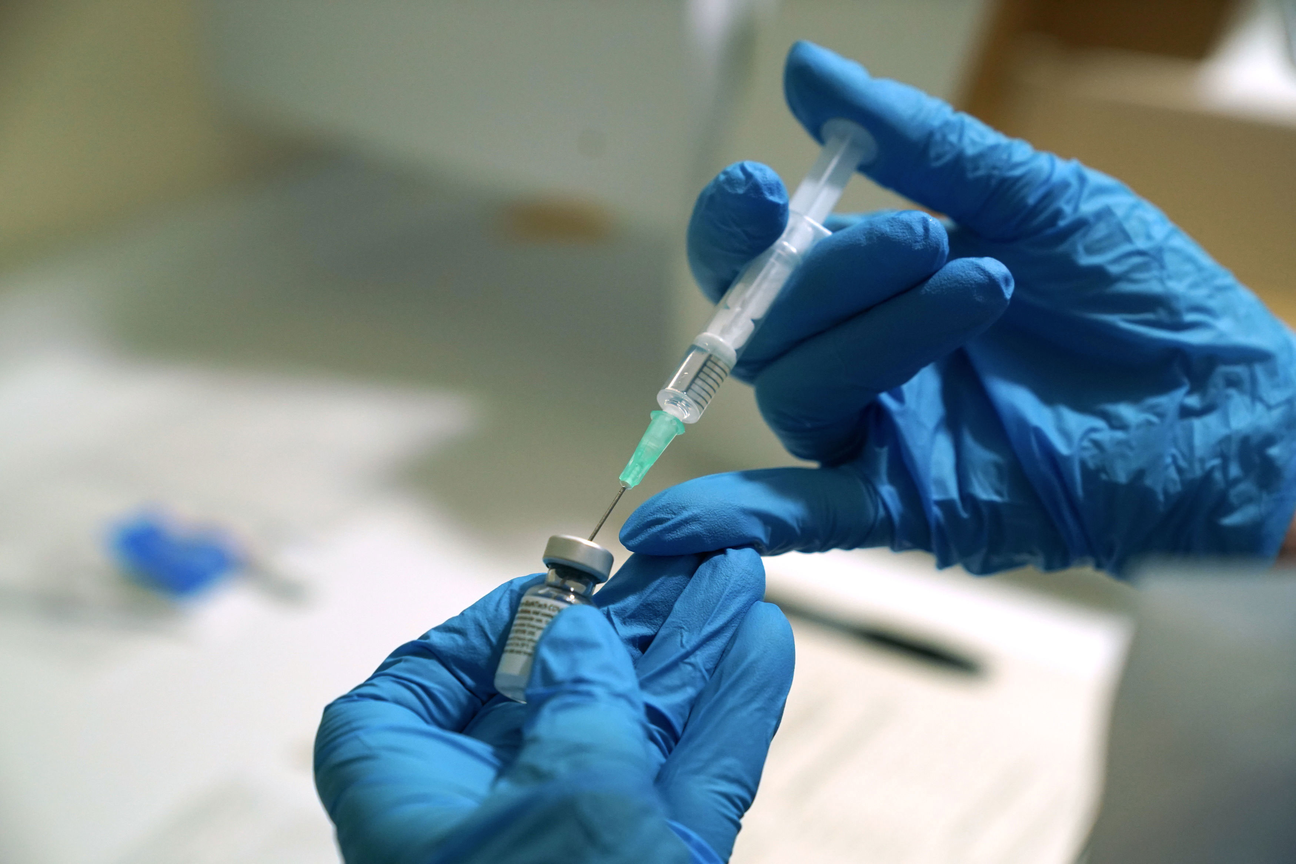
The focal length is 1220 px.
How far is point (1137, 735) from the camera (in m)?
0.25
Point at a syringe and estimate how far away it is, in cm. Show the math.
Location: (752, 298)
Opposite edges: (600, 523), (861, 127)
Size in the image = √((861 - 600)² + (523 - 127)²) = 474 px
Actual size ≈ 11.5 cm
Depth = focal length · actual size / size in the image = 1220 · 11.5 / 474 = 29.6 cm
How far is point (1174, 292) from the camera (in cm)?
31.3
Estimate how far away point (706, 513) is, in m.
0.28
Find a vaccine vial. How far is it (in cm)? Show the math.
Location: (548, 604)
Opposite edges: (498, 689), (590, 540)
Size in the image = √((590 - 498)² + (689 - 540)²) = 175 px
Actual size ≈ 3.6 cm
Depth = focal length · actual size / size in the image = 1220 · 3.6 / 175 = 25.1 cm
